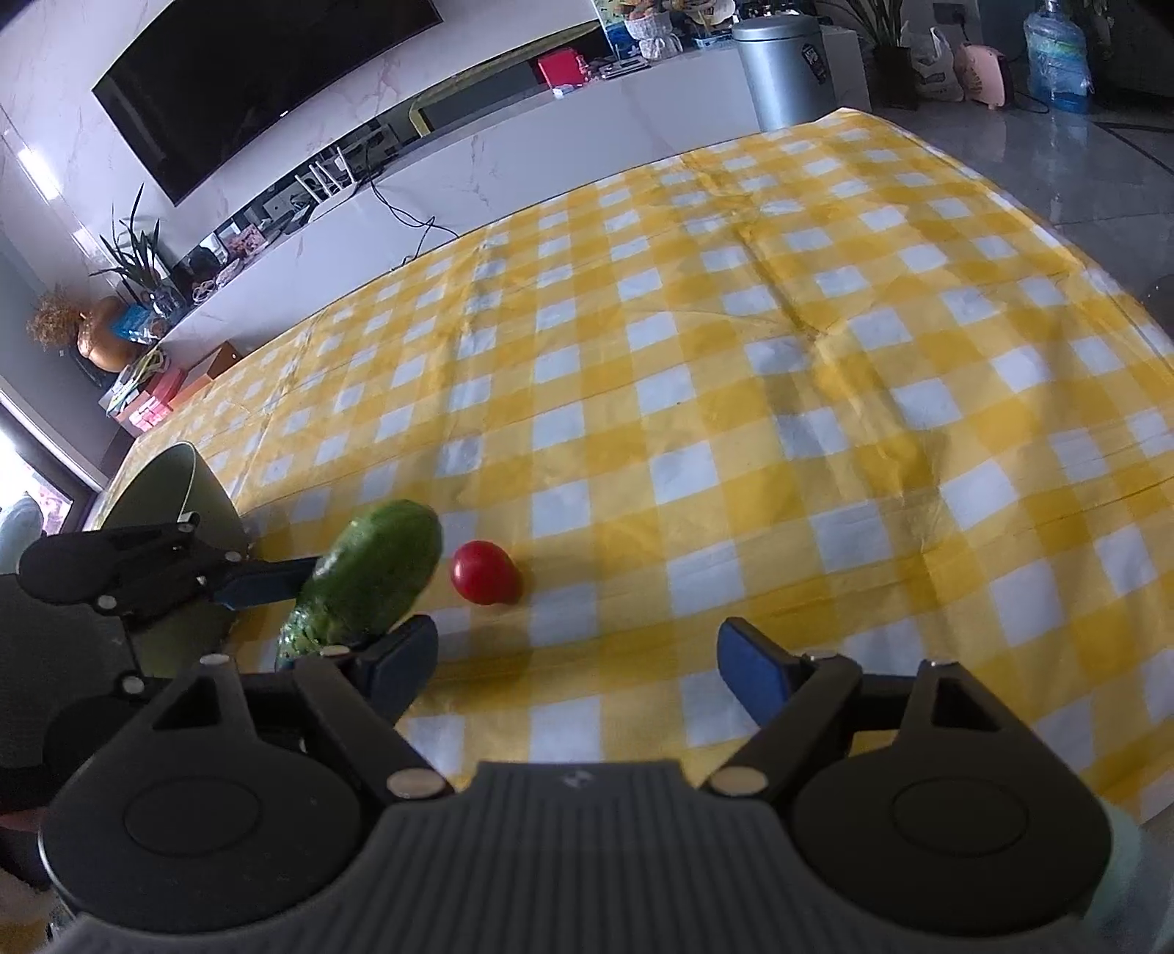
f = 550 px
To be horizontally centred in the photo, the green bowl at column 177, row 481 would need to move right.
the green bowl at column 177, row 481 is the destination; in depth from the camera, the small red tomato at column 486, row 577 goes farther
In the frame, the green bowl at column 177, row 481 relative to the small red tomato at column 486, row 577 is on the left.
